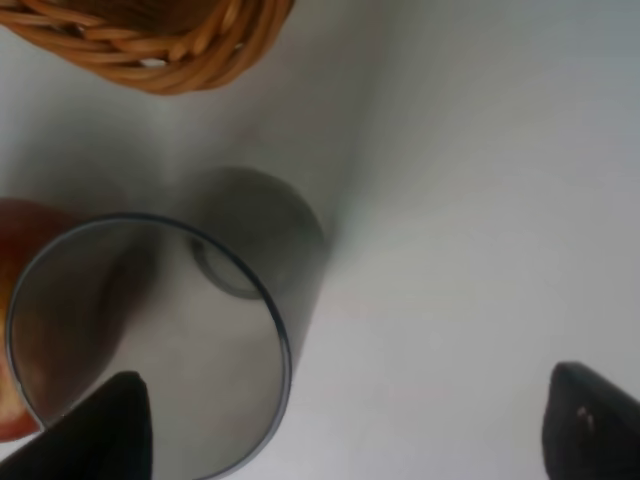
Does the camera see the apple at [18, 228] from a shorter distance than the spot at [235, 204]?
Yep.
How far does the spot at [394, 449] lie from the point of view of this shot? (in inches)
9.7 in.
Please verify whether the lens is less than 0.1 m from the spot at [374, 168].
Nope.
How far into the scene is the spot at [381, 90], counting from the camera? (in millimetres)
206 mm.
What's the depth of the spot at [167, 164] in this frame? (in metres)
0.224 m.
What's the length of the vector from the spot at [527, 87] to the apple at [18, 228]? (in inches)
6.6 in.
